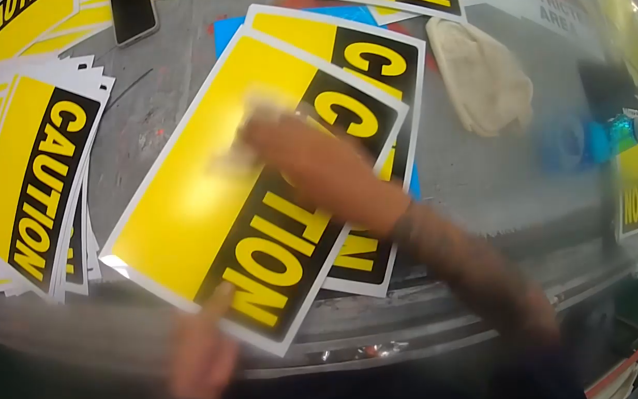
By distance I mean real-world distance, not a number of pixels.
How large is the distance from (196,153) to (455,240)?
0.310 metres

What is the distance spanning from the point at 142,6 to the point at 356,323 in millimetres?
558

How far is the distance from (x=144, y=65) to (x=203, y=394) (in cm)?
44.2

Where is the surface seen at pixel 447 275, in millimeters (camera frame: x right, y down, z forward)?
(141, 82, 320)

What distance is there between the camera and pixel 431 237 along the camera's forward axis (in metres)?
0.320

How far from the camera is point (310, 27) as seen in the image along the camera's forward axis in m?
0.378

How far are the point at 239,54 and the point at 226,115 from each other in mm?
87

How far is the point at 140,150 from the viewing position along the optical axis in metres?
0.382

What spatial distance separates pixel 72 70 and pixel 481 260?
0.632 metres

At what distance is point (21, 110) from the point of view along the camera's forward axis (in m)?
0.342

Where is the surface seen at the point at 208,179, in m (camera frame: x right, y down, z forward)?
(-0.128, -0.023, 0.353)

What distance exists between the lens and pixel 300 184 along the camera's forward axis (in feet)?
1.116

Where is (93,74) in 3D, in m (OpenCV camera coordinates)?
(-0.341, -0.194, 0.369)

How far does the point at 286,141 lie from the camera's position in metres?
0.327

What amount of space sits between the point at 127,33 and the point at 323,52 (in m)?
0.298

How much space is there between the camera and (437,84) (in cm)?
41.3

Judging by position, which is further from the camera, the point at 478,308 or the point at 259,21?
the point at 259,21

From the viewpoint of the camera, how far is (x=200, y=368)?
0.924ft

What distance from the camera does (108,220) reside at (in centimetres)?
37.7

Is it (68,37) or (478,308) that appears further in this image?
(68,37)
